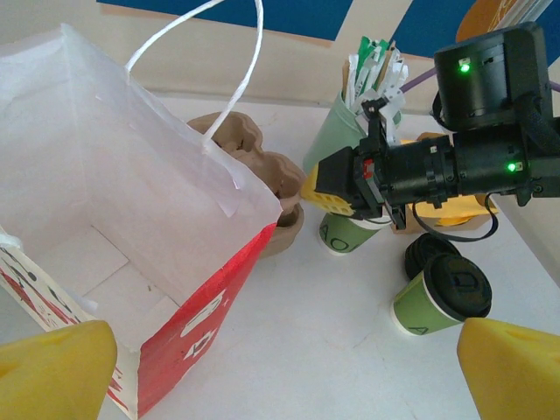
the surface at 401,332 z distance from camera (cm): 48.4
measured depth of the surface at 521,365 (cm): 7.1
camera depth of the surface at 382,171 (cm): 30.3
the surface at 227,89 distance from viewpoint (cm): 69.4
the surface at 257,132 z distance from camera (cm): 47.0
